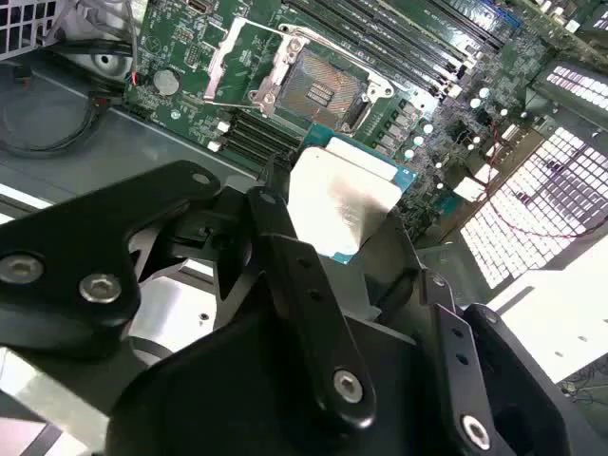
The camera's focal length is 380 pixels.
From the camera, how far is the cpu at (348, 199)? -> About 6.0 in.
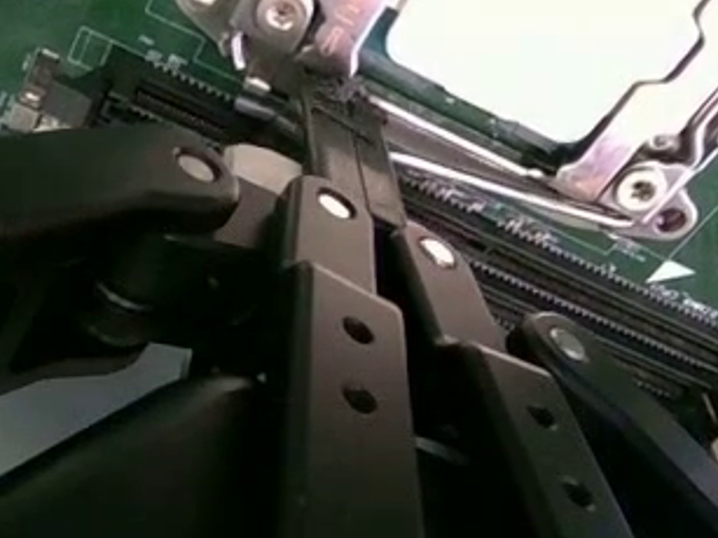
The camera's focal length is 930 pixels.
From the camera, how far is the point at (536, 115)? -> About 6.0 in.
